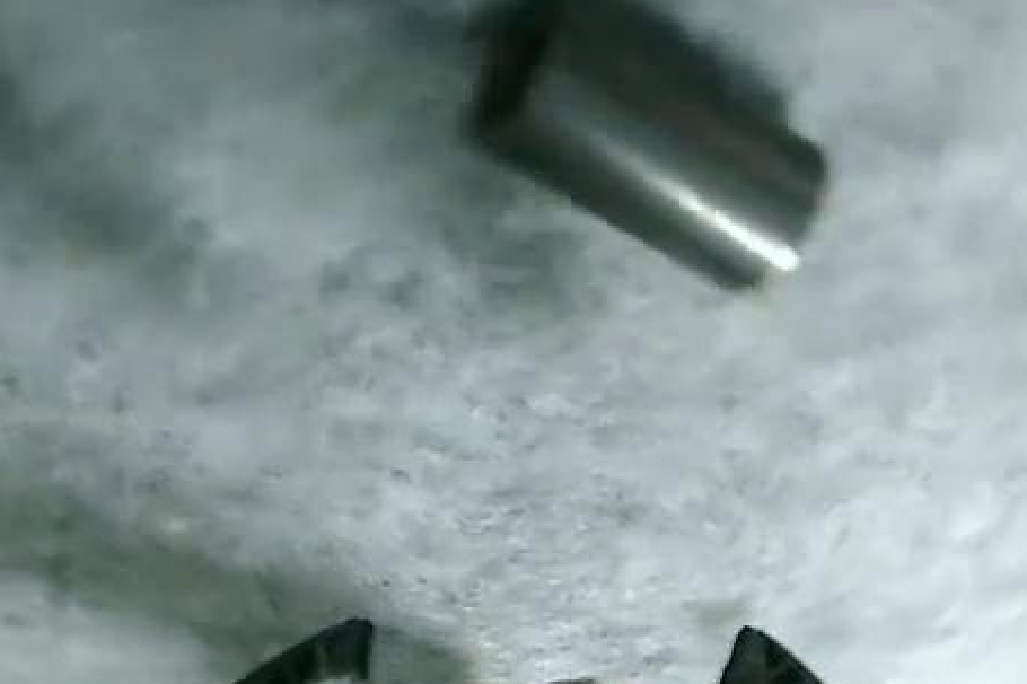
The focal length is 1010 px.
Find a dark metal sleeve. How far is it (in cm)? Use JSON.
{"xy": [648, 123], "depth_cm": 9.7}
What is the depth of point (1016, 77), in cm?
10.6
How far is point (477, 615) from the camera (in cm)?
19.3
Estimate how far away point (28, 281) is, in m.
0.135
